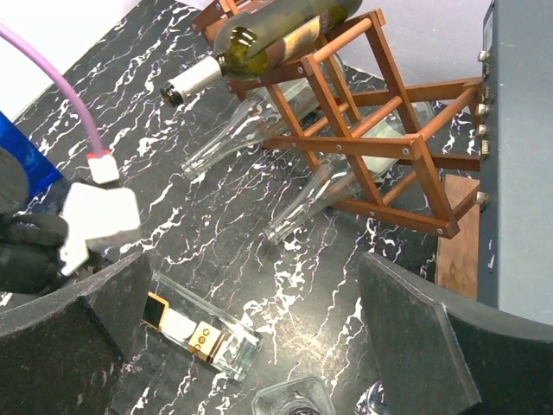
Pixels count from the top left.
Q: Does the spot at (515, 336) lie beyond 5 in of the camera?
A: nope
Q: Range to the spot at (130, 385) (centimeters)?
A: 48.6 cm
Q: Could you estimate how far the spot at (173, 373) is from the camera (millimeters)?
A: 494 mm
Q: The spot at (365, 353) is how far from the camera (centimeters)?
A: 50.9 cm
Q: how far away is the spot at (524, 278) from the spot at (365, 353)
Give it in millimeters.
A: 305 mm
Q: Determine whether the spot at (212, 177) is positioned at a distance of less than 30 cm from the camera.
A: nope
